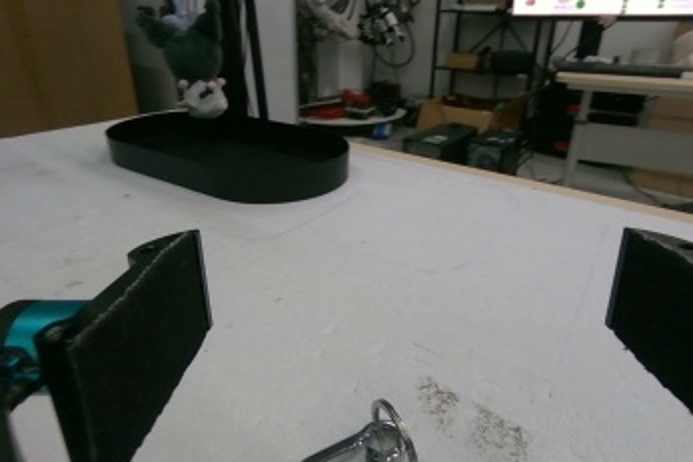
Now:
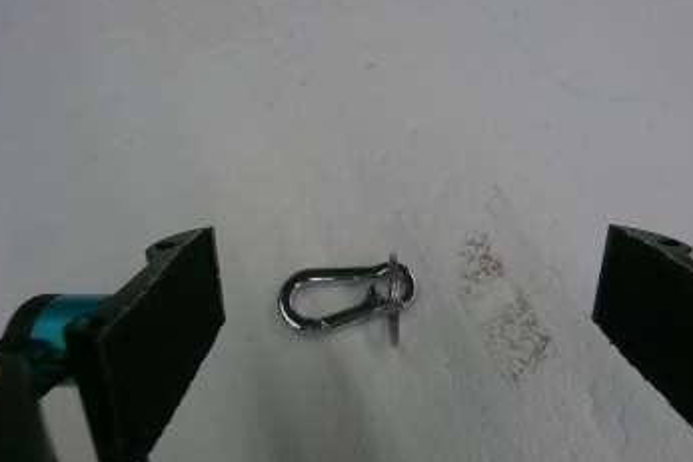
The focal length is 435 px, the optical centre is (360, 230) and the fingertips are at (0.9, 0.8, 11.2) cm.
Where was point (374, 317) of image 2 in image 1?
out of view
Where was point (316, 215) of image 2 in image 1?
[287, 417]
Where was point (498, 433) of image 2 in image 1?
out of view
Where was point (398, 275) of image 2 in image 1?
[382, 431]
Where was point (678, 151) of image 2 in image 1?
[510, 283]
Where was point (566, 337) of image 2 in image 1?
[529, 421]
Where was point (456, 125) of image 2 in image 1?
[363, 316]
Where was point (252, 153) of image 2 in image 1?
[205, 391]
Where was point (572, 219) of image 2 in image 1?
[478, 343]
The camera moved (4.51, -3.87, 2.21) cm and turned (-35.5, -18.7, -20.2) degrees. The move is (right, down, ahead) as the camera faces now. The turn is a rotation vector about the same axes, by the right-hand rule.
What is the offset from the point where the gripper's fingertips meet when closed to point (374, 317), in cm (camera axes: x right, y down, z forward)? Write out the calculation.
Same point in image 1: out of view, so can't triangulate
Depth by eye ~ 15.4 cm
Right of the camera = (x - centre x) * depth / focal length = (374 - 360) * 15.4 / 435 = 0.5 cm
Down from the camera = (y - centre y) * depth / focal length = (317 - 230) * 15.4 / 435 = 3.1 cm
Offset = (right, down, depth) - fingertips = (0.5, 3.1, 15.4) - (0.9, 0.8, 11.2) = (-0.4, 2.3, 4.2) cm
Would the fingertips close on that exact spot? no
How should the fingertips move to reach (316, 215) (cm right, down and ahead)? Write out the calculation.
Same point in image 1: (287, 417)
Lens distortion: small
Without the rotation = (287, 417) rotated by (35.5, 18.7, 20.2) degrees = (423, 129)
Shift in x = 423 - 316 = 107 px
Pixels from centre = 423 - 360 = 63 px
Depth = (focal length * move right - pixels from centre * move ahead) / shift = (435 * 4.51 - 63 * 2.21) / 107 = (1961.85 - 139.23) / 107 = 1822.62 / 107 = 17.0 cm
Right of the camera = (x - centre x) * depth / focal length = (316 - 360) * 17.0 / 435 = -1.7 cm
Down from the camera = (y - centre y) * depth / focal length = (215 - 230) * 17.0 / 435 = -0.6 cm
Offset = (right, down, depth) - fingertips = (-1.7, -0.6, 17.0) - (0.9, 0.8, 11.2) = (-2.6, -1.4, 5.8) cm
Would the fingertips close on that exact spot? no
